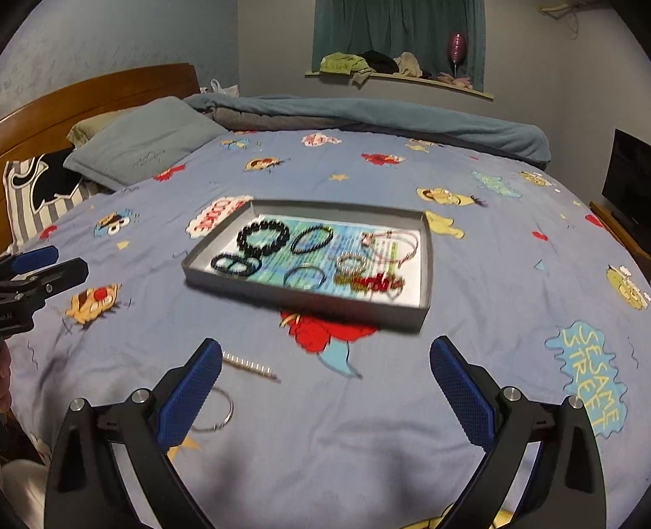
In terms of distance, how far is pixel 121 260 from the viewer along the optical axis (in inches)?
13.78

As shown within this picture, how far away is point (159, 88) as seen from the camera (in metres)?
1.047

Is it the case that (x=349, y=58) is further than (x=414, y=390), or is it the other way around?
(x=349, y=58)

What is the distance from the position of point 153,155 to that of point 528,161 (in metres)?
1.500

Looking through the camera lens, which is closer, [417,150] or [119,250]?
[119,250]

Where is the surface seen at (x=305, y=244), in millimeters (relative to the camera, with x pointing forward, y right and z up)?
(369, -29, 28)

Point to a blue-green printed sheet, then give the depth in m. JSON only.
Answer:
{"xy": [284, 263], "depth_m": 0.338}

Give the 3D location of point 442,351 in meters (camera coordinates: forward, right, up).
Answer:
(0.095, 0.048, -0.036)

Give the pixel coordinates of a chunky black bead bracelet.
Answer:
(263, 240)

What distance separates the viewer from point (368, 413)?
6.88 inches

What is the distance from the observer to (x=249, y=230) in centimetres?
39.8

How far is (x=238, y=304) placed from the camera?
28.1cm

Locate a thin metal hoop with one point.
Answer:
(221, 415)

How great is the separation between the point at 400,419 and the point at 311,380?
81mm

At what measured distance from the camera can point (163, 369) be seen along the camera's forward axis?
0.680 feet

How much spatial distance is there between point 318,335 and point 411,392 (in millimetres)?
103

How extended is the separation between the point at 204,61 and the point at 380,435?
2319 millimetres

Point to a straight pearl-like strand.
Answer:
[251, 366]

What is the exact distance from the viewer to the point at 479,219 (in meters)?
0.421

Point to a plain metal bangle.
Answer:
[303,278]

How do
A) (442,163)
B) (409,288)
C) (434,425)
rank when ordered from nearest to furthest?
1. (434,425)
2. (409,288)
3. (442,163)

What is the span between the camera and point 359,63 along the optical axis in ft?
5.382

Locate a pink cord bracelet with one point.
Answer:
(394,244)
